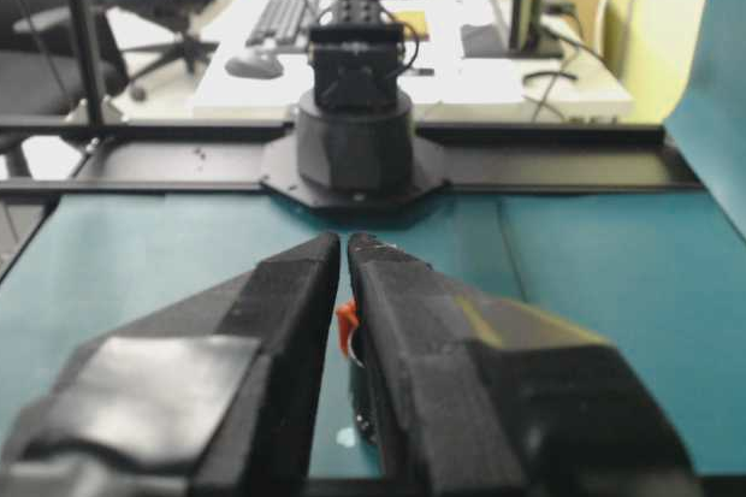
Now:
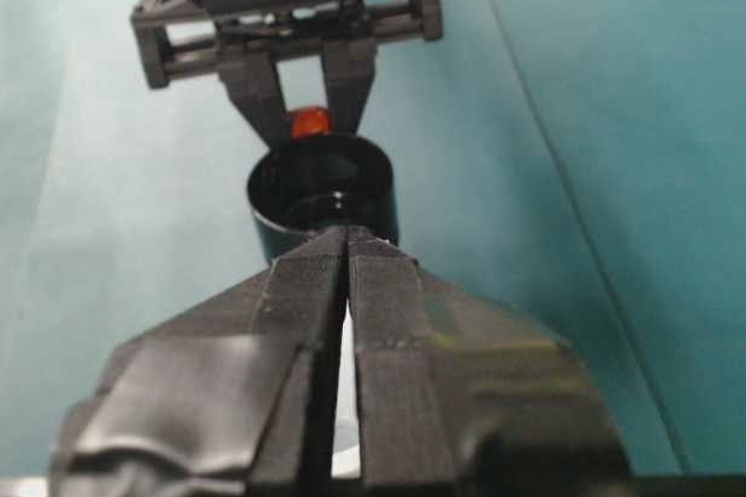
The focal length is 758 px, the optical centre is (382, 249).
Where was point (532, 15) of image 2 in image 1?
[561, 310]
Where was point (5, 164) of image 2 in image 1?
[55, 369]
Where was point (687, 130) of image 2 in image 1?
[701, 438]
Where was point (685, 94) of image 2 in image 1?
[699, 404]
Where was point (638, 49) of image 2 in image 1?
[656, 356]
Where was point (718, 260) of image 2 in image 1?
out of view
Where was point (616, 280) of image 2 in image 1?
out of view
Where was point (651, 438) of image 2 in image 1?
out of view
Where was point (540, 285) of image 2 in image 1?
out of view
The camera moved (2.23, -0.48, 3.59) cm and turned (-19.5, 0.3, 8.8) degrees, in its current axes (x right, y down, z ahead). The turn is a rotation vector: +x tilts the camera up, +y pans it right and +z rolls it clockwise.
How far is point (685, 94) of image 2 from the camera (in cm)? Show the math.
Same point in image 1: (699, 404)
Lens distortion: small
With the camera's turn undone = (699, 404) rotated by (19.5, -0.3, -8.8) degrees = (694, 94)
Parallax in x = 694 - 685 = 9 px, too small to triangulate
Depth by eye ≈ 53.2 cm
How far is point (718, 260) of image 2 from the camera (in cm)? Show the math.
Same point in image 1: out of view, so can't triangulate
Depth by eye ≈ 43.0 cm
